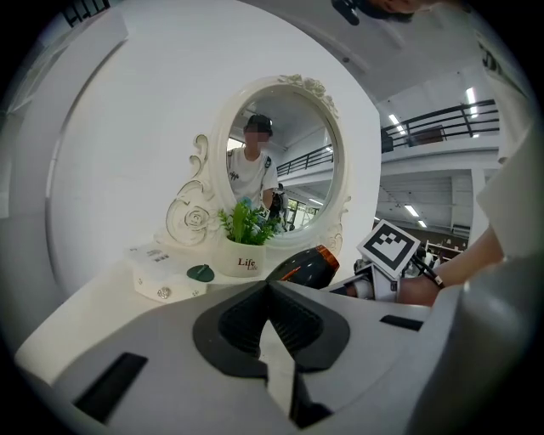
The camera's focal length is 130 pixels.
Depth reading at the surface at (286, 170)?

Approximately 0.434 m

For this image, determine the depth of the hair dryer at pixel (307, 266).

Approximately 0.194 m

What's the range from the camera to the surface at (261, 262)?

Approximately 0.302 m

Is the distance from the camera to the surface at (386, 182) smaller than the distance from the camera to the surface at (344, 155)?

No

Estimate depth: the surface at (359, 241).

Approximately 0.617 m

